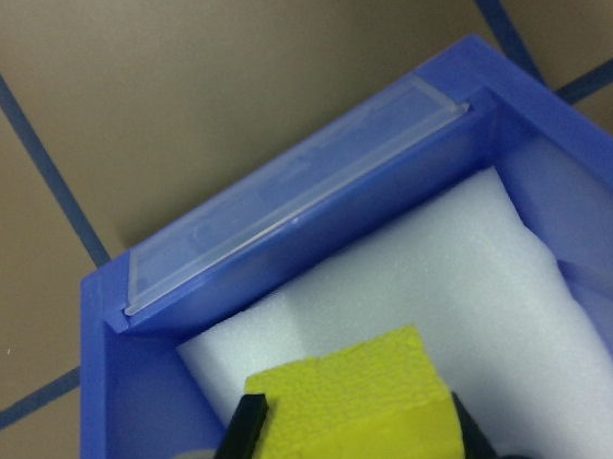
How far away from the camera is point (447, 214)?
9.07 inches

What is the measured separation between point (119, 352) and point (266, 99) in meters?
0.143

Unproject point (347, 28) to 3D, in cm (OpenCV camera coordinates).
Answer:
(2.1, -10.1, 25.7)

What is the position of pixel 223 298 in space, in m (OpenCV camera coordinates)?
(-0.038, 0.032, 0.233)

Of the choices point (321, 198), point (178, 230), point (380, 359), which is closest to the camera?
point (380, 359)

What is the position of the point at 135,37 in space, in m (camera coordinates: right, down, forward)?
(-0.091, -0.102, 0.271)

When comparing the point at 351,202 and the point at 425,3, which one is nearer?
the point at 351,202

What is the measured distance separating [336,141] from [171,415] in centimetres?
14.0

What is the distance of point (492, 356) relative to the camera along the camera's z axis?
0.764 feet

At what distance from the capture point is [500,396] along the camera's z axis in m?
0.234

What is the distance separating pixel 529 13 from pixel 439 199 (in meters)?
0.103

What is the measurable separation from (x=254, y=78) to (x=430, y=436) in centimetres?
19.8

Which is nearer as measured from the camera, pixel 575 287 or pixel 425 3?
pixel 575 287

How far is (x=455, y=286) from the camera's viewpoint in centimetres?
23.2

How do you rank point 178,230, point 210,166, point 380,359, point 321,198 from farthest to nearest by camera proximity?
point 210,166 > point 178,230 > point 321,198 > point 380,359

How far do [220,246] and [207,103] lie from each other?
0.316 ft

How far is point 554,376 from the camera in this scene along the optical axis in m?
0.230

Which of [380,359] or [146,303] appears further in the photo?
[146,303]

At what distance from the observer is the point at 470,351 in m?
0.234

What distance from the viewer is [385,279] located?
236mm

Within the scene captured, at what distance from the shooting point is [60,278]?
288 millimetres

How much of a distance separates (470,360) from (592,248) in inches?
3.16

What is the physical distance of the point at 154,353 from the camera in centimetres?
23.3
